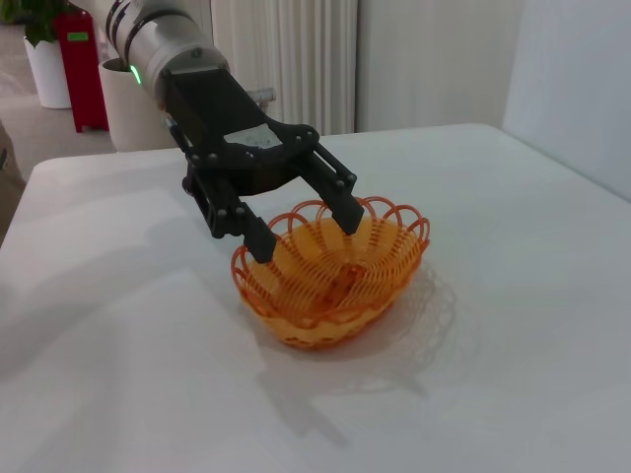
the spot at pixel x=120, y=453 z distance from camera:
31.1 centimetres
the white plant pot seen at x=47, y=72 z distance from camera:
285.5 centimetres
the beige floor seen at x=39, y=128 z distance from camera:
277.2 centimetres
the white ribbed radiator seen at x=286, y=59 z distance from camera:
169.4 centimetres
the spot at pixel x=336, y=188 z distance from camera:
37.9 centimetres
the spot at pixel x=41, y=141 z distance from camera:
259.7 centimetres
